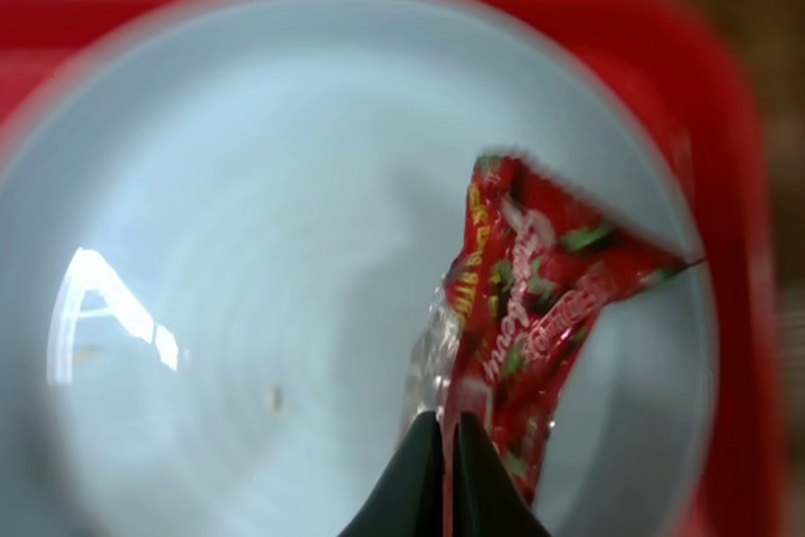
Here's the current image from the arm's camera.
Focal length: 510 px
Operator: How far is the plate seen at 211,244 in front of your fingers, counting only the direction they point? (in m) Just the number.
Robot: 0.046
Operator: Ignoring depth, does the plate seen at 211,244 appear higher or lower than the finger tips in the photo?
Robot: higher
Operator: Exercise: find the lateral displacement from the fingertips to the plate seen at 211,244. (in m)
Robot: left: 0.061
